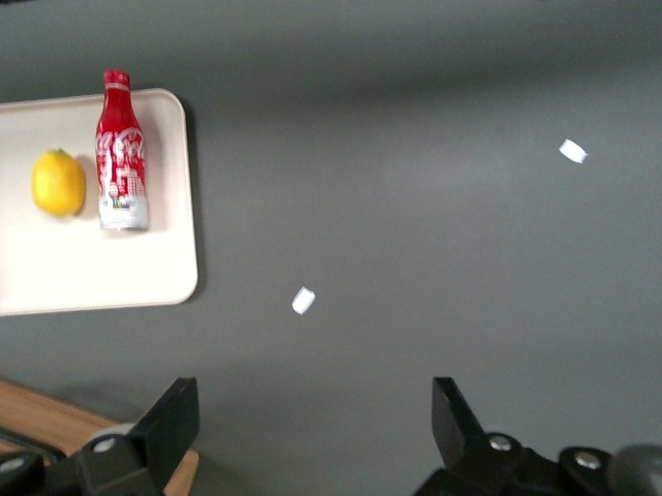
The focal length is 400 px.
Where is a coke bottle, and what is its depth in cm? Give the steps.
Location: (120, 155)
Endpoints: (115, 70), (124, 229)
Span in pixels = √((124 − 115)² + (229 − 70)²) = 159 px
True span ≈ 19.0 cm
Distance = focal length × true span / span in pixels = 400 × 19.0 / 159 = 47.8 cm
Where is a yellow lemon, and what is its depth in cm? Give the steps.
Location: (58, 183)
Endpoints: (58, 150), (58, 216)
Span in pixels = 216 − 150 = 66 px
True span ≈ 8.0 cm
Distance = focal length × true span / span in pixels = 400 × 8.0 / 66 = 48.5 cm
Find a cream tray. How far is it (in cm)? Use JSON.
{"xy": [94, 269], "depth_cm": 50.8}
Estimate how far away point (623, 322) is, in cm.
48.3
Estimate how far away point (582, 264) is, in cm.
48.5
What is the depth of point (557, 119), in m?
0.49
